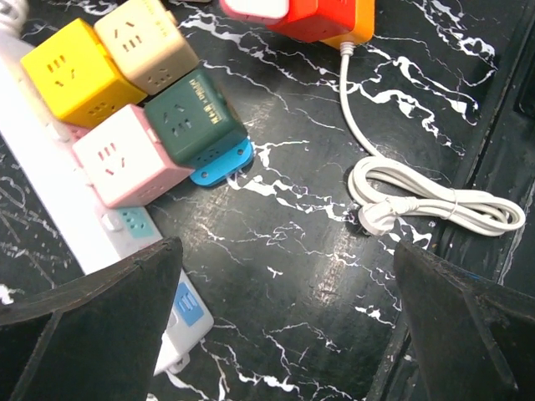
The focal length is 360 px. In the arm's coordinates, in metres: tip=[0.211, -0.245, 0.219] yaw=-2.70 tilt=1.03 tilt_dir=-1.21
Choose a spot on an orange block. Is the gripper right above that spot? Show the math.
Orange block: at (319, 20)
Spot straight below the gripper: (261, 252)
Offset right in the image ~ 0.039 m
Offset up in the image ~ 0.182 m
Image right, in the arm's axes = (cos(yaw), sin(yaw)) = (cos(-2.70), sin(-2.70)) = (-0.904, -0.427)
Image up, in the arm's axes = (-sin(yaw), cos(yaw)) = (0.427, -0.904)
Move = offset right * image right + offset up * image up = 0.039 * (-0.904, -0.427) + 0.182 * (0.427, -0.904) = (0.042, -0.181) m
New position = tip + move = (0.211, -0.245) + (0.042, -0.181) = (0.253, -0.426) m
Distance to move = sqrt(0.042**2 + (-0.181)**2) = 0.186 m
Lined up (within 0.02 m)? 0.186 >= 0.02, so no
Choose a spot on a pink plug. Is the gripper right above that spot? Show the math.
Pink plug: at (129, 167)
Spot straight below the gripper: (261, 252)
Offset right in the image ~ -0.104 m
Offset up in the image ~ 0.063 m
Image right, in the arm's axes = (cos(yaw), sin(yaw)) = (cos(-2.70), sin(-2.70)) = (-0.904, -0.427)
Image up, in the arm's axes = (-sin(yaw), cos(yaw)) = (0.427, -0.904)
Move = offset right * image right + offset up * image up = -0.104 * (-0.904, -0.427) + 0.063 * (0.427, -0.904) = (0.121, -0.013) m
New position = tip + move = (0.211, -0.245) + (0.121, -0.013) = (0.332, -0.258) m
Distance to move = sqrt(0.121**2 + (-0.013)**2) = 0.122 m
Lined up (within 0.02 m)? 0.122 >= 0.02, so no
